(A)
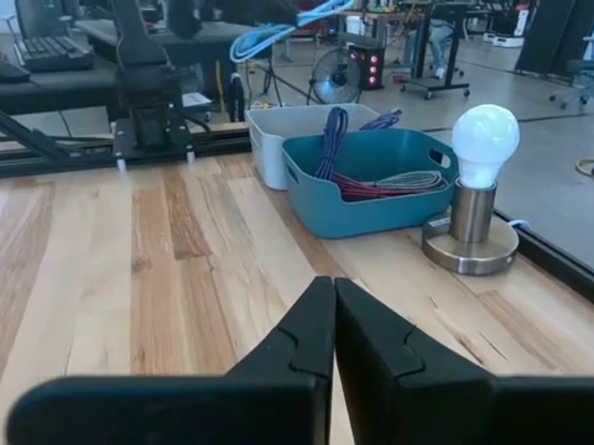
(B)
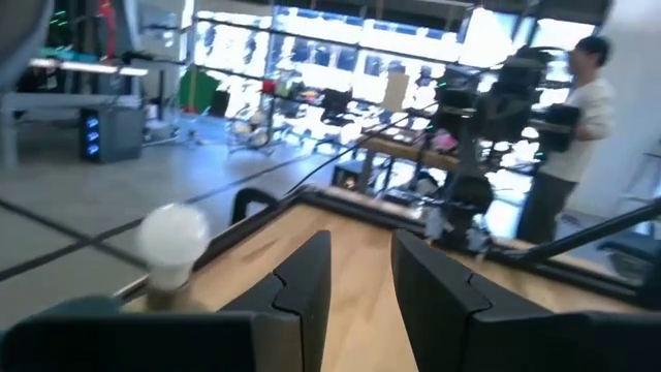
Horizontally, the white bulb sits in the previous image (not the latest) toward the right.
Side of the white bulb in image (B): left.
